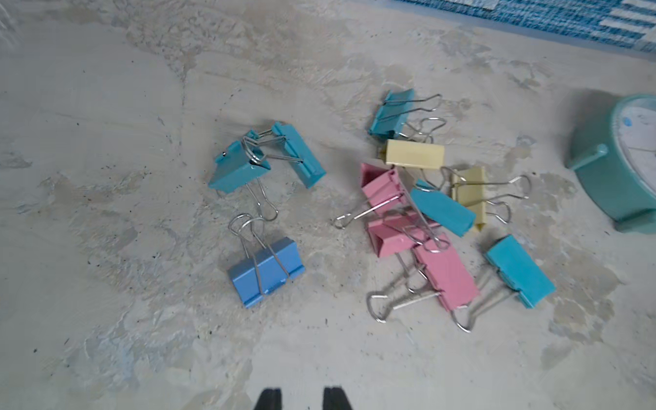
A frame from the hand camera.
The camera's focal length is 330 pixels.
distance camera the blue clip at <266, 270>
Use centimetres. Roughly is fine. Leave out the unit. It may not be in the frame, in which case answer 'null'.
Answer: 23
